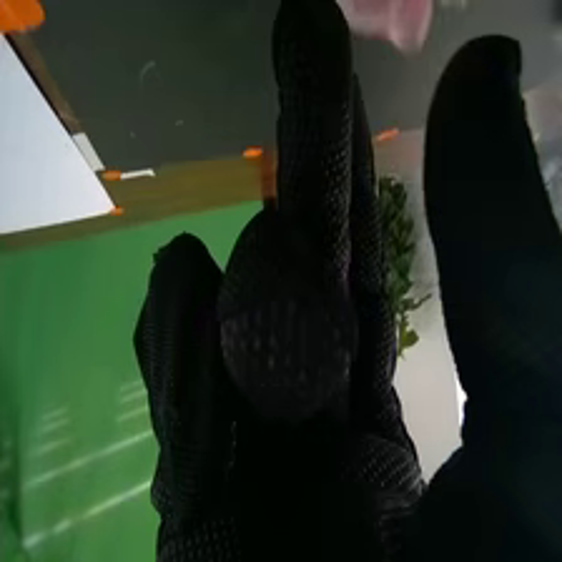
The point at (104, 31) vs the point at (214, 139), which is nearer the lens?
The point at (104, 31)
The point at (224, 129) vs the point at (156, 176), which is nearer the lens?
The point at (224, 129)
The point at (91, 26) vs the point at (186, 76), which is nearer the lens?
The point at (91, 26)
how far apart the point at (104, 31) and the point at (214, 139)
9.9 centimeters
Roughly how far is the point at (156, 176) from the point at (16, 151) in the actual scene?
9.1 centimeters
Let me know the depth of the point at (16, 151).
16.7 centimeters
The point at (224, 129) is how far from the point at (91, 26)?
9.8 centimeters
